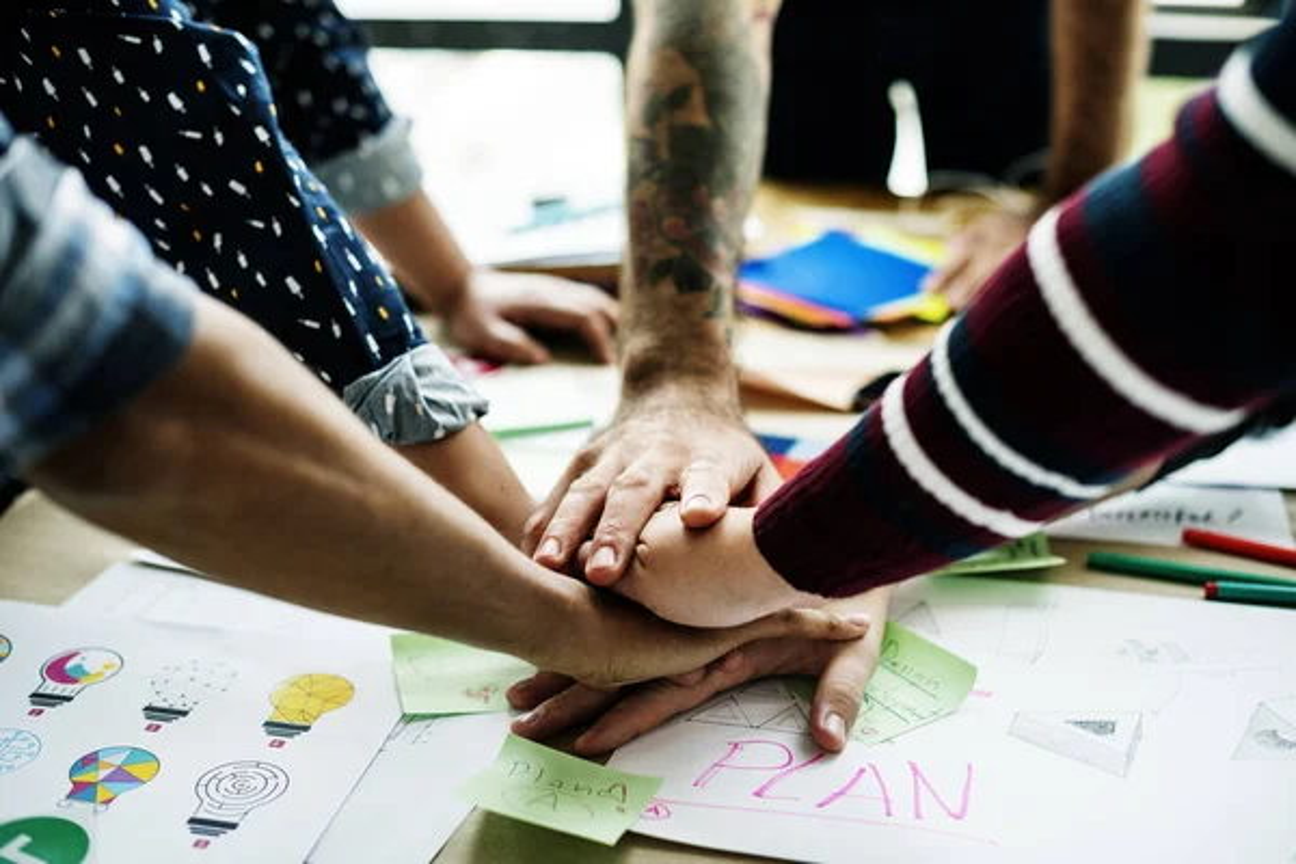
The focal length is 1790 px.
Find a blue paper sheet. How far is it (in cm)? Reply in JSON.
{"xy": [839, 275], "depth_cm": 128.6}
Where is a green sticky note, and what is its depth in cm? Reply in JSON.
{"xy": [560, 791], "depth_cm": 77.8}
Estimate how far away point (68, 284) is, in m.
0.613
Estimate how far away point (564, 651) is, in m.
0.816
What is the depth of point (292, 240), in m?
0.876
